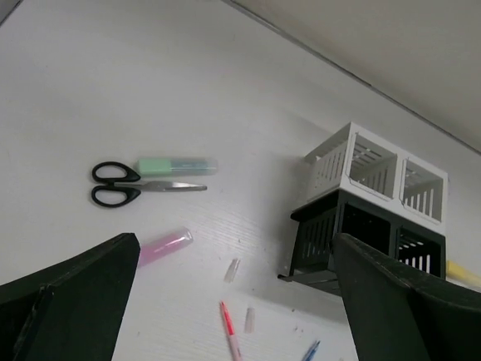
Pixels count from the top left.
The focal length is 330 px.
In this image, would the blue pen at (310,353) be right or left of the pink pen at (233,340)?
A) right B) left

A

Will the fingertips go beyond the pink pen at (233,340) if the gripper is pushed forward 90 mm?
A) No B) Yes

B

